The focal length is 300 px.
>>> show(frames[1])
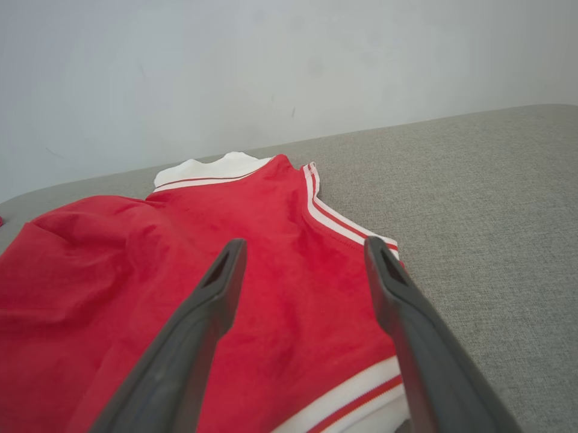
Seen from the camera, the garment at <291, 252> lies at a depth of 0.218 m.
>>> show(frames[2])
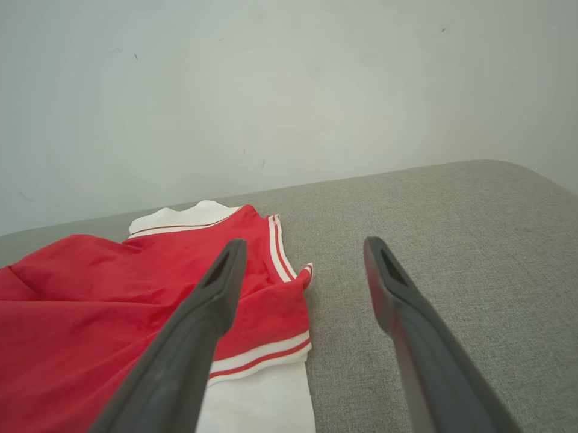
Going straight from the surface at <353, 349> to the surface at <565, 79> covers 0.668 m.
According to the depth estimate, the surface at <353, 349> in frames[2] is 0.207 m from the camera.
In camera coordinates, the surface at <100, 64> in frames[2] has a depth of 0.552 m.
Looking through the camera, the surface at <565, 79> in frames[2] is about 0.501 m away.
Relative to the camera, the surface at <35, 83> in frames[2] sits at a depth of 0.574 m.
